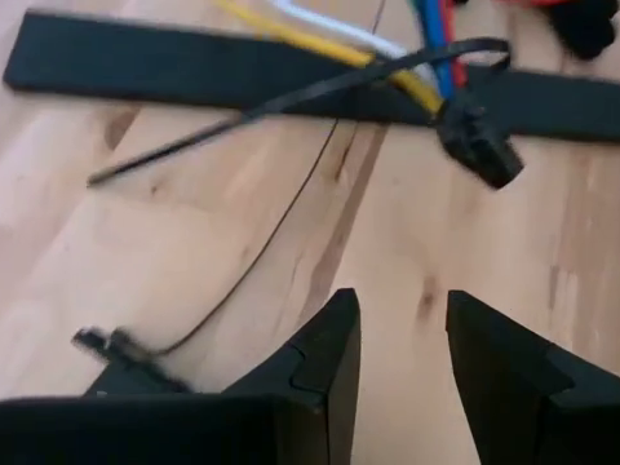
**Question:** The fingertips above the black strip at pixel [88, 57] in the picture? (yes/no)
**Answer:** no

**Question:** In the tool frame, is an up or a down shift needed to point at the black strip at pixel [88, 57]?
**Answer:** up

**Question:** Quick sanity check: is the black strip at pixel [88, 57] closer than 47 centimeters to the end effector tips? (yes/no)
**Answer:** yes

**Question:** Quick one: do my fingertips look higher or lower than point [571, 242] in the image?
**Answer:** lower

